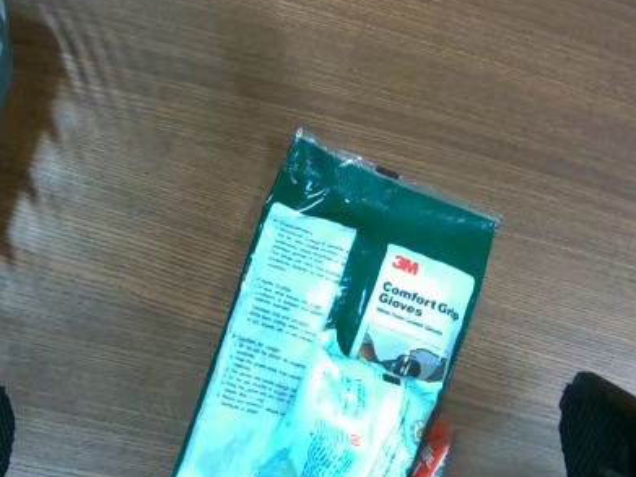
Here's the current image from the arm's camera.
viewer distance to the spot at (592, 389) (inches) ... 3.5
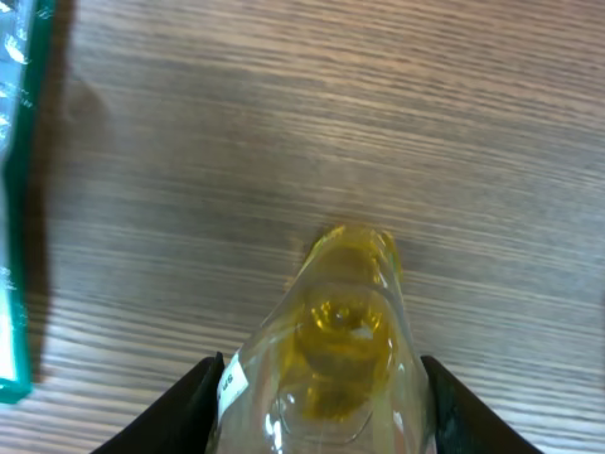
viewer distance to the spot at (589, 255) (inches) ... 7.7
